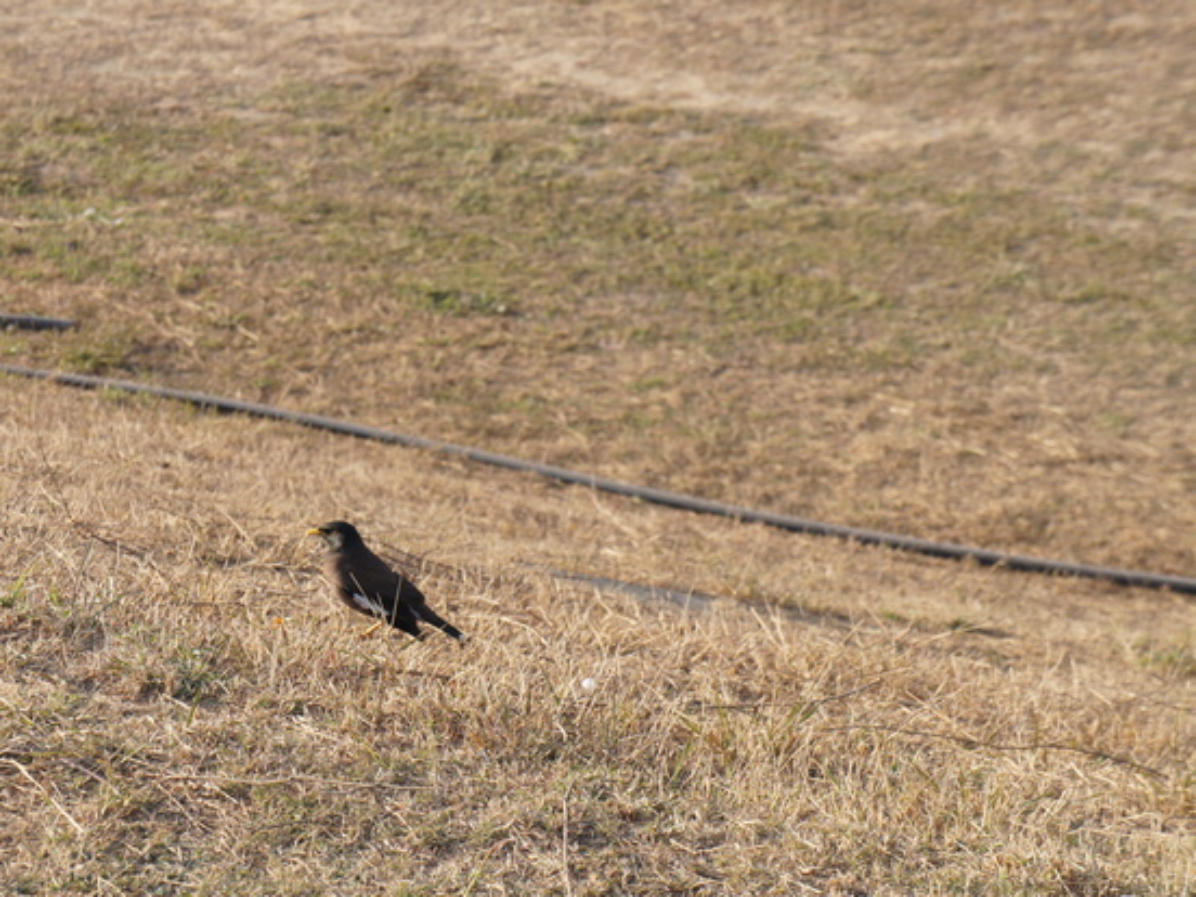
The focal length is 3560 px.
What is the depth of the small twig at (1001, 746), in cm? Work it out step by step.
Endpoints: (829, 728), (1171, 777)
Actual span ≈ 36.9 cm
Span in pixels = sqrt((1171 - 829)^2 + (777 - 728)^2) = 345 px
Distance = focal length * actual span / span in pixels = 3560 * 36.9 / 345 = 380.8 cm
